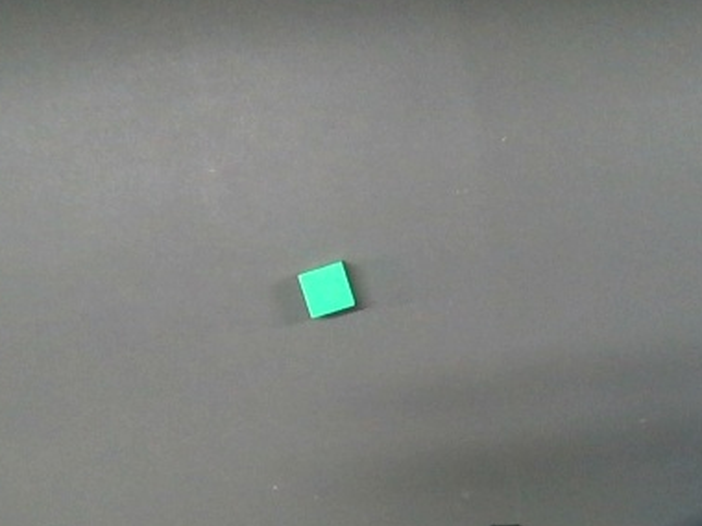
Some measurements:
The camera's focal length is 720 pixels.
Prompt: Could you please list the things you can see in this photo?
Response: A green block on a grey surface

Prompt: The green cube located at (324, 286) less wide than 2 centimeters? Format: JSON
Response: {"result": false}

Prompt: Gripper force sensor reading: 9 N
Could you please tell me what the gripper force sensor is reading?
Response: The gripper force sensor is reading 9 N.

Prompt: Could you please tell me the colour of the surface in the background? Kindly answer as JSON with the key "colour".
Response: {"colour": "grey"}

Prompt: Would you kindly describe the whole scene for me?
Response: A single bright green, square-looking block sits near the middle of a plain grey surface. The surface is mostly empty, with a few tiny pale specks and some soft, darker shading.

